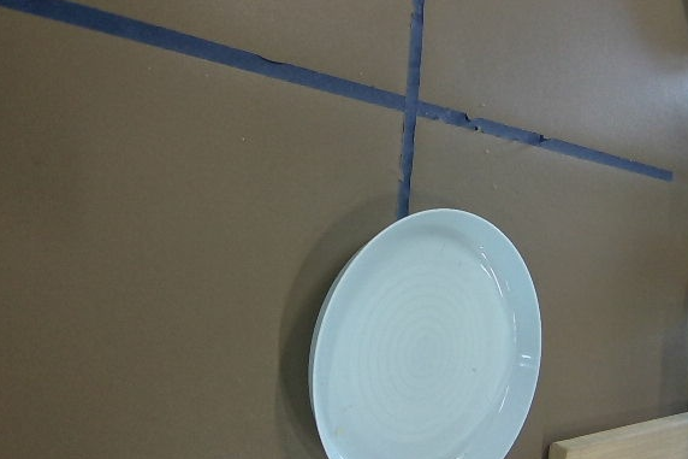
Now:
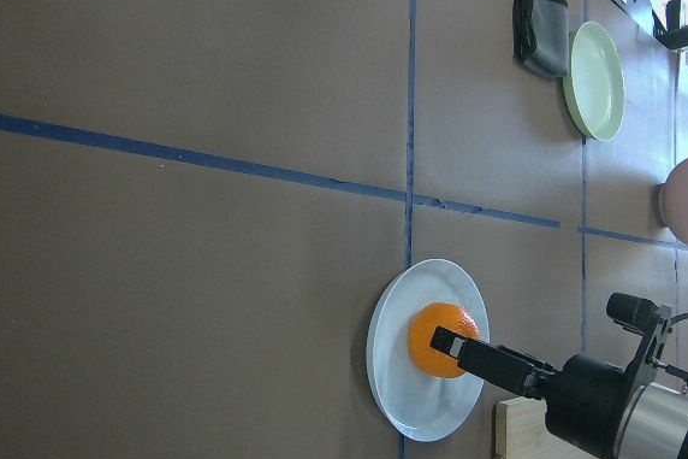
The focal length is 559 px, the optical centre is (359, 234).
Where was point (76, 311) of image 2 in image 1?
out of view
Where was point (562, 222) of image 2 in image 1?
[676, 172]
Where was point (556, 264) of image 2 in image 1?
[662, 236]
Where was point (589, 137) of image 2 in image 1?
out of view
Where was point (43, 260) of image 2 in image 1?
out of view
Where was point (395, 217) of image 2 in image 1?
[382, 134]
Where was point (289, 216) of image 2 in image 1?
[156, 110]
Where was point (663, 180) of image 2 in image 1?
out of view
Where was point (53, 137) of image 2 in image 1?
out of view
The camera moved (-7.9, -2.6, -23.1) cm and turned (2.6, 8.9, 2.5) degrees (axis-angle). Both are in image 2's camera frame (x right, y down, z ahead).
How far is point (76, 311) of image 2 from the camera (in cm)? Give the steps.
In image 1: out of view, so can't triangulate
Depth by eye: about 36.4 cm
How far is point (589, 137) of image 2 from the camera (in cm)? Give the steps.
In image 1: out of view, so can't triangulate
Depth by eye: about 85.7 cm
